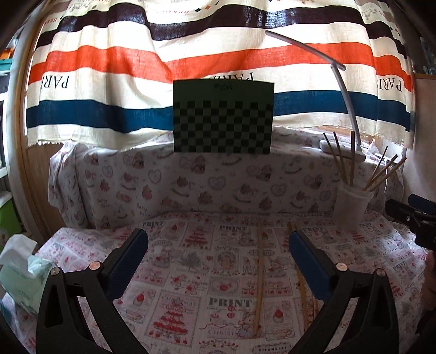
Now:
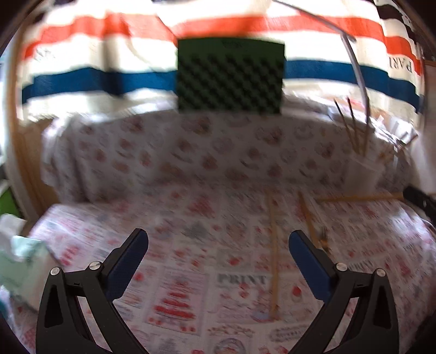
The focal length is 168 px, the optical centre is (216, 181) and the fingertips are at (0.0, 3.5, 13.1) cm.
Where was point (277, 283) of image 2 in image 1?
[261, 306]
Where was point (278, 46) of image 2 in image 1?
[267, 85]
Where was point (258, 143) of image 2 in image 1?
[250, 179]
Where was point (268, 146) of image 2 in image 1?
[259, 181]
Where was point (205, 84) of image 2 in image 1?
[199, 126]
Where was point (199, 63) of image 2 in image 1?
[193, 106]
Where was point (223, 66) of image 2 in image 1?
[215, 109]
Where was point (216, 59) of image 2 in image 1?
[208, 102]
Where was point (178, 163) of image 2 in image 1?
[177, 197]
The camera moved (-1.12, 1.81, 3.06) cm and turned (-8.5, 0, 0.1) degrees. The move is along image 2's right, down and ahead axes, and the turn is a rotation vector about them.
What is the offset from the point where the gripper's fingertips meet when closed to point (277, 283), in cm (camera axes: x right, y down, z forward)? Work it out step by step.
Match in image 1: (261, 306)
Lens distortion: significant, but it mostly cancels in the depth
Corrected for the turn = (261, 306) rotated by (8.5, 0, -0.1) degrees = (257, 271)
Shift in x = 257 - 277 = -20 px
Pixels from centre = 257 - 216 = 41 px
Depth = (focal length * move right - pixels from centre * move ahead) / shift = (168 * (-1.12) - 41 * 3.06) / (-20) = (-188.16 - 125.46) / (-20) = -313.62 / (-20) = 15.7 cm
Right of the camera ~ 6.9 cm
Down from the camera ~ 11.6 cm
Offset = (right, down, depth) - fingertips = (6.9, 11.6, 15.7) - (0.0, 3.5, 13.1) = (6.9, 8.1, 2.6) cm
Is that point where the fingertips would close? no
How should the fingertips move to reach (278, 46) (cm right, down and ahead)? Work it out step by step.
Match in image 1: (267, 85)
Lens distortion: too large to triangulate
Estimated depth ~ 18.3 cm
Right of the camera ~ 9.5 cm
Down from the camera ~ -20.9 cm
Offset = (right, down, depth) - fingertips = (9.5, -20.9, 18.3) - (0.0, 3.5, 13.1) = (9.5, -24.4, 5.2) cm
Is that point where the fingertips would close? no
